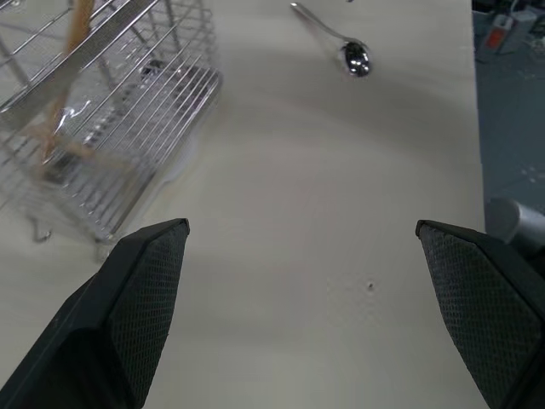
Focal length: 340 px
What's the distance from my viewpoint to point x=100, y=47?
0.174 metres, roughly.
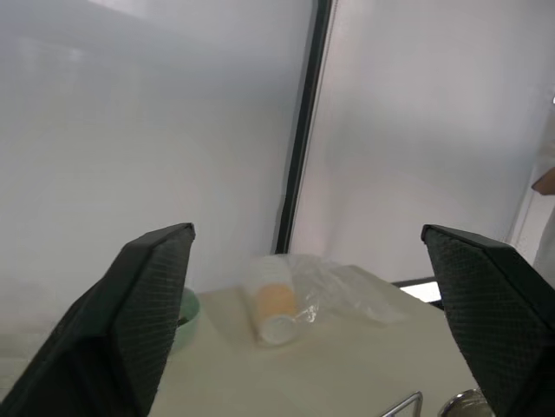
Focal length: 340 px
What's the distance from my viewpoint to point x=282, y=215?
0.970 metres, roughly.
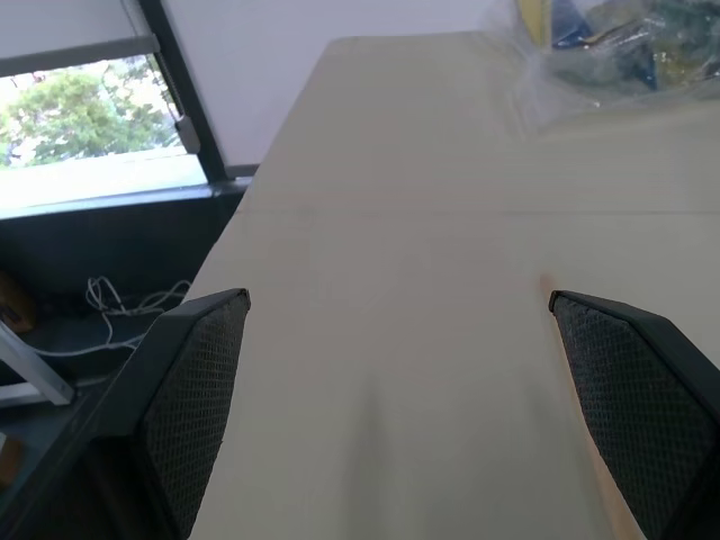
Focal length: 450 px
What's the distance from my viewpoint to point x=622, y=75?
0.383 metres, roughly.
